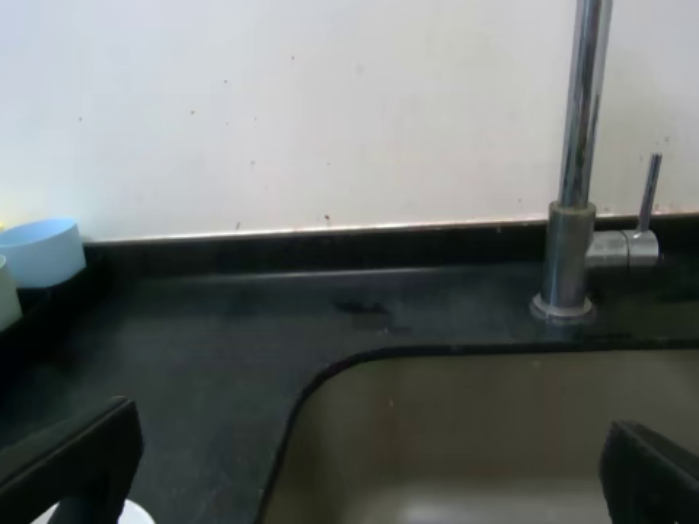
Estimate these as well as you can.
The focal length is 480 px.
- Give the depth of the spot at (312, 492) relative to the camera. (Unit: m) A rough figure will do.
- Around 0.30 m.
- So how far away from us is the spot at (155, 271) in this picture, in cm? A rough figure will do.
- Around 53 cm.
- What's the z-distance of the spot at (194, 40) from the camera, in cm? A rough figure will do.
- Close to 46 cm.
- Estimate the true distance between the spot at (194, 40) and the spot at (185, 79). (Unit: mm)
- Estimated: 38 mm.
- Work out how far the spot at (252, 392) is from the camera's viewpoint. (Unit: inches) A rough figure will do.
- Depth: 14 in.
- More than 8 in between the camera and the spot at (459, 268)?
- Yes
